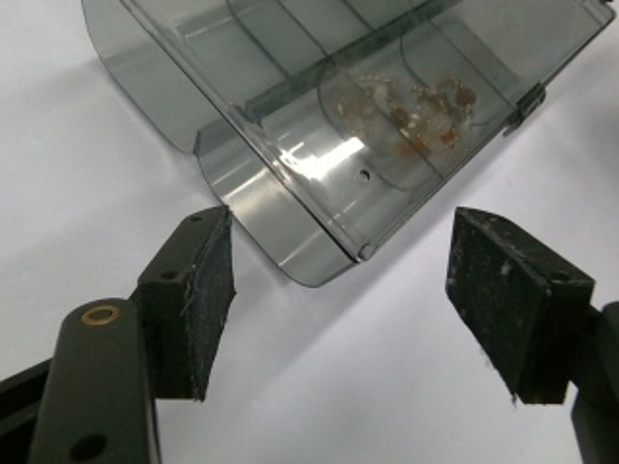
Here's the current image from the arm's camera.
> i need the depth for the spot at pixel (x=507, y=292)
79 millimetres
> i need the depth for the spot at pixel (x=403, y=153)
183 millimetres
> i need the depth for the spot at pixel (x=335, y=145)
174 millimetres
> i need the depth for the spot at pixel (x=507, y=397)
162 millimetres
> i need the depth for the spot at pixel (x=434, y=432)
147 millimetres
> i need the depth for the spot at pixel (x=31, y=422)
61 millimetres
